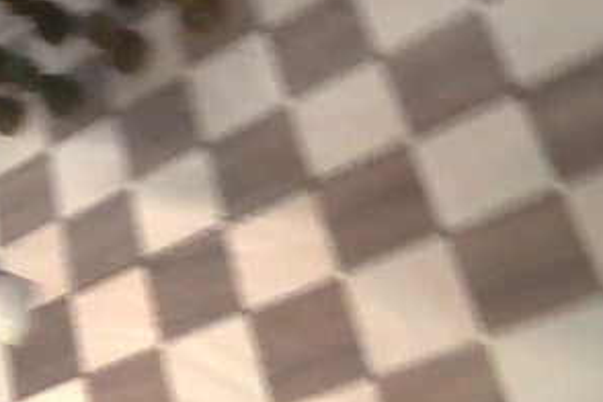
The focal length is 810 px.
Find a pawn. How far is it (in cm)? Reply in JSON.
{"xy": [119, 39], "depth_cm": 27.5}
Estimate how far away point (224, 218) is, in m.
0.249
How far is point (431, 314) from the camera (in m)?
0.208
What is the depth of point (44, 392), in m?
0.267
